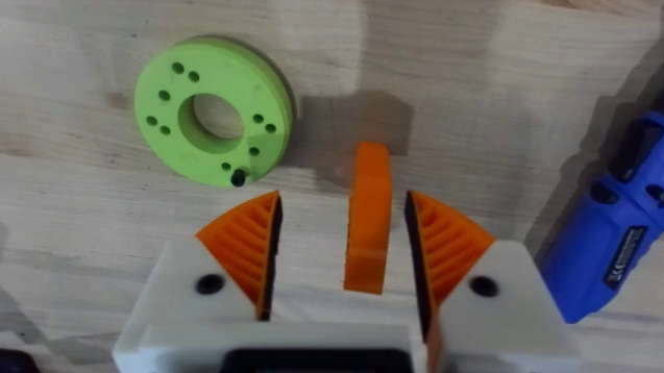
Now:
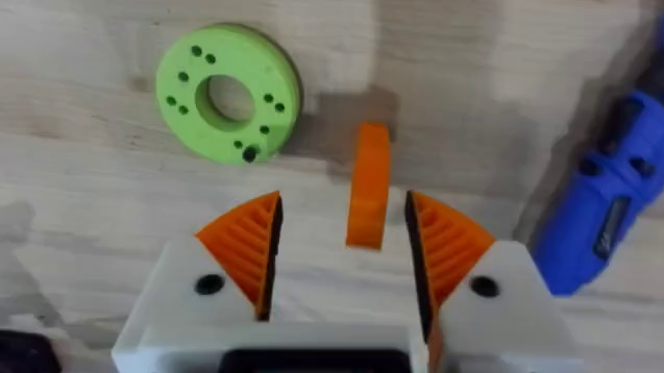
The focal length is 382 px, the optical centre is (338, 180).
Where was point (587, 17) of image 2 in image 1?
[605, 32]
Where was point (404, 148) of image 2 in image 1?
[405, 167]
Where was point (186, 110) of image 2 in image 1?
[168, 131]
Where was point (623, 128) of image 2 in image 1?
[641, 153]
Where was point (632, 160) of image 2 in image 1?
[648, 188]
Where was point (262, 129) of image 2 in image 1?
[251, 151]
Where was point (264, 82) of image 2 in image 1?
[253, 102]
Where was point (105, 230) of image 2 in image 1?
[86, 250]
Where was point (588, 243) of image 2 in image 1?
[598, 273]
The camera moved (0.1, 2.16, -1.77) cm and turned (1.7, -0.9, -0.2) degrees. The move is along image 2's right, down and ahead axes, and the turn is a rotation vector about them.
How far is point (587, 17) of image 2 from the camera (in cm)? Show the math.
Match in image 1: (605, 32)
Lens distortion: small
With the camera's turn undone = (605, 32) rotated by (-1.7, 0.9, 0.2) degrees = (612, 44)
Shift in y = 44 - 17 = 27 px
Pixels from centre = 44 - 180 = -136 px
Depth = (focal length · move down - pixels from centre · move ahead) / shift = (382 · 2.16 - (-136) · (-1.77)) / 27 = (825.12 - 240.72) / 27 = 584.4 / 27 = 21.6 cm
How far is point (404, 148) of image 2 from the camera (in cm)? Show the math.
Match in image 1: (405, 167)
Lens distortion: small
With the camera's turn undone = (405, 167) rotated by (-1.7, 0.9, 0.2) degrees = (411, 179)
Shift in y = 179 - 148 = 31 px
Pixels from centre = 179 - 180 = -1 px
Depth = (focal length · move down - pixels from centre · move ahead) / shift = (382 · 2.16 - (-1) · (-1.77)) / 31 = (825.12 - 1.77) / 31 = 823.35 / 31 = 26.6 cm
